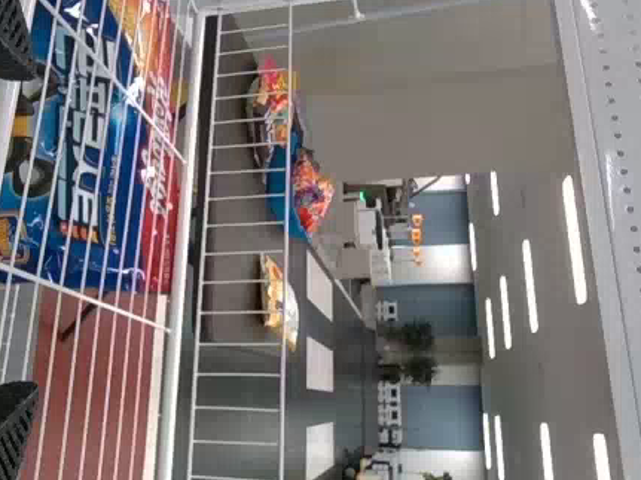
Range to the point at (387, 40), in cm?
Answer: Roughly 178 cm.
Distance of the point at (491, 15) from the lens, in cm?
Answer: The depth is 171 cm.
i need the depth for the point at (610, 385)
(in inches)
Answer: Roughly 17 in from the viewpoint.
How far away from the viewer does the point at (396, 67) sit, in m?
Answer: I'd estimate 1.76 m.
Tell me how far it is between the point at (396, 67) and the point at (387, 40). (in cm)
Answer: They're about 9 cm apart.
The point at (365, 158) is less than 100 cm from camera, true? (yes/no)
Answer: No
